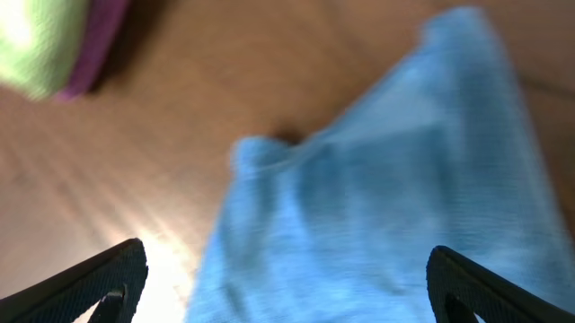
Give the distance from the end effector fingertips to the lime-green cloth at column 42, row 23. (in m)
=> 0.183 metres.
